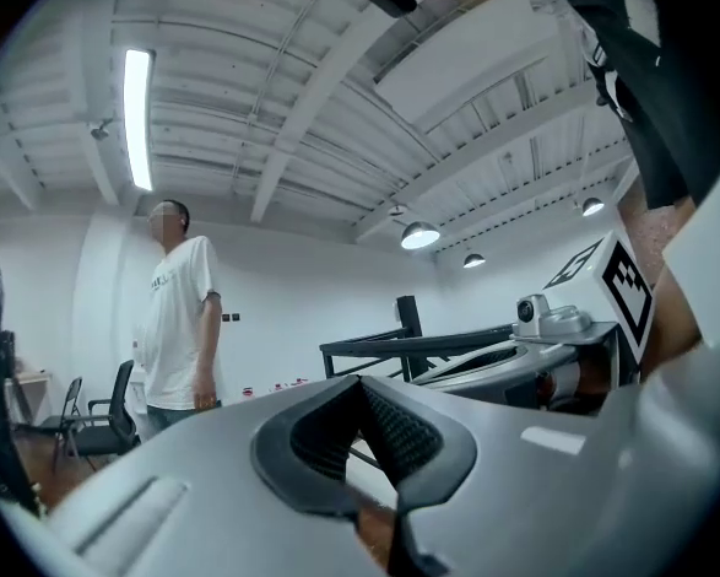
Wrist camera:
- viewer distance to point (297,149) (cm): 146.0
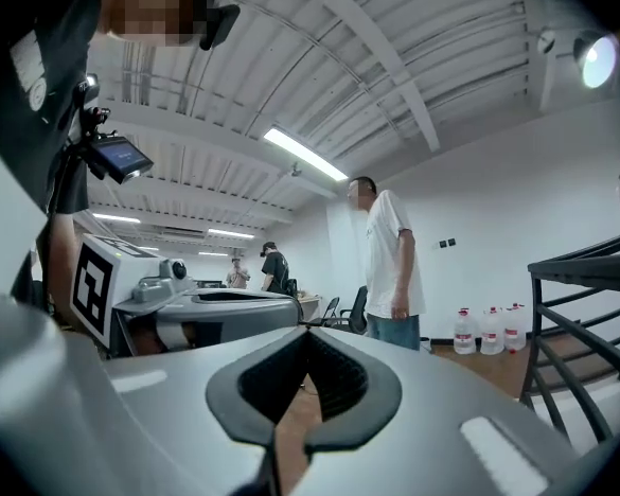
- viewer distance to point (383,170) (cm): 213.4
